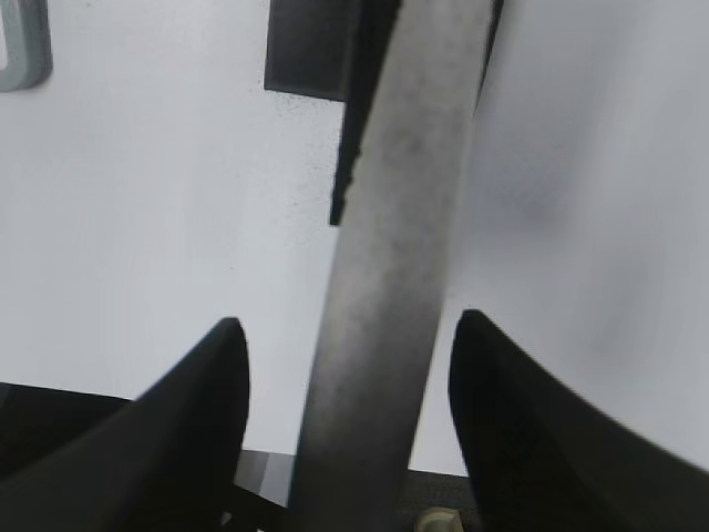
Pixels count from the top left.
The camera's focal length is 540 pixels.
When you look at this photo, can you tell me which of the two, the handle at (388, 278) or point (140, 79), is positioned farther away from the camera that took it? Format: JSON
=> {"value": "point (140, 79)"}
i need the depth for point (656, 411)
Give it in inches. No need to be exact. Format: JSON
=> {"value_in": 11}
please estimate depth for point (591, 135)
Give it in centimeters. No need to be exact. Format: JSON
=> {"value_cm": 21}
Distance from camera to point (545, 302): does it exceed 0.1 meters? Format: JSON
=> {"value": true}
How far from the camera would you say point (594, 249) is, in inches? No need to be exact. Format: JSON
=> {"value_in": 9}
